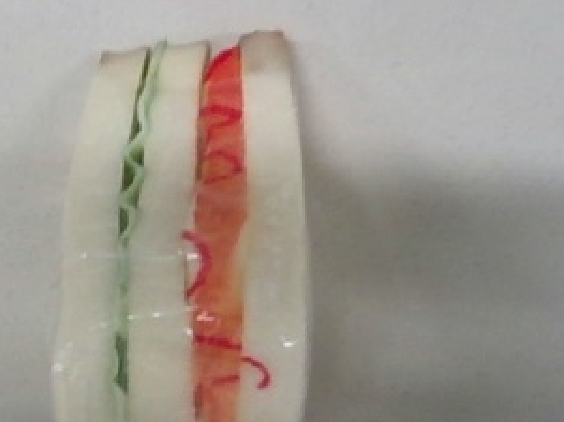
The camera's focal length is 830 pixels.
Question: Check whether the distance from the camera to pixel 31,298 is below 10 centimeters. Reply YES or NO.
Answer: NO

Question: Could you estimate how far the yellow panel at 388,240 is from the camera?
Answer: Not visible

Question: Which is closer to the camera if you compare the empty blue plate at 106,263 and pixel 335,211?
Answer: Empty blue plate not found

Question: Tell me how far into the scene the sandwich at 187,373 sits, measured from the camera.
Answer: About 14.6 centimeters

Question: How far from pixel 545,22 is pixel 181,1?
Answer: About 8.7 centimeters

